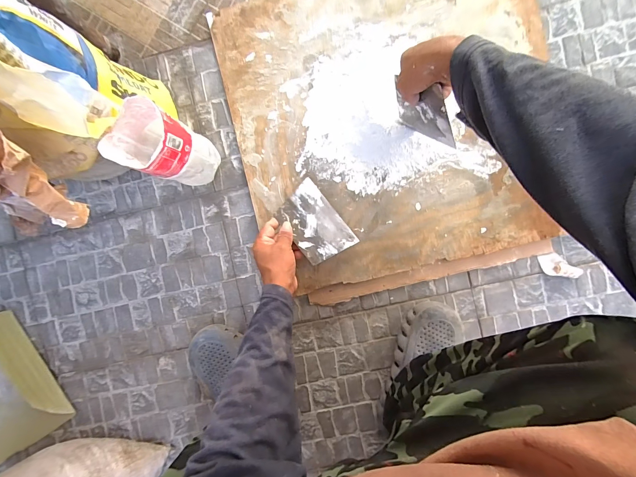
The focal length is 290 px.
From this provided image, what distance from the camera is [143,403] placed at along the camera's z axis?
2.097ft

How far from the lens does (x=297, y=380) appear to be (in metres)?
0.604

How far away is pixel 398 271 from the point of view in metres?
0.566

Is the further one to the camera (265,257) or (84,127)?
(265,257)

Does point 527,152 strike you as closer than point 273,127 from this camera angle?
Yes

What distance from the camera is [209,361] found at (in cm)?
54.6

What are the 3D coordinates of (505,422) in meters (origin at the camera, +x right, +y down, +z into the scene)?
(0.159, 0.156, 0.248)

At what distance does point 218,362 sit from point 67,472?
33.7 centimetres

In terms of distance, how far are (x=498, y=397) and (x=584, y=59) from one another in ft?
2.121

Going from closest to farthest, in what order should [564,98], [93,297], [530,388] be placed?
[530,388], [564,98], [93,297]

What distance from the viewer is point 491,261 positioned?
55.8 cm

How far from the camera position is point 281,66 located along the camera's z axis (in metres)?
0.575

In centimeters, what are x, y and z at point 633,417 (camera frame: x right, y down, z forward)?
(19.1, 10.8, 17.7)

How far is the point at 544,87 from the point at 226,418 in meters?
0.477

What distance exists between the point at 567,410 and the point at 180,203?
64.6 cm

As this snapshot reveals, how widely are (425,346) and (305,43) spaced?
61.4cm

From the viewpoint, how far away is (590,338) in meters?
0.217

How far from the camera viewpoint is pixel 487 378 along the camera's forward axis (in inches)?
10.62

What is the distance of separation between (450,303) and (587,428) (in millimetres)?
412

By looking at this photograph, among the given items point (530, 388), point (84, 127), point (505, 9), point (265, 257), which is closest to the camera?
point (530, 388)

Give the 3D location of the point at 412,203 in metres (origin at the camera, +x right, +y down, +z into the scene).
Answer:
(0.180, -0.067, 0.557)

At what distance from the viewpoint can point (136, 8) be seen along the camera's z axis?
24.30 inches

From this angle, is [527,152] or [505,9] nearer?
[527,152]
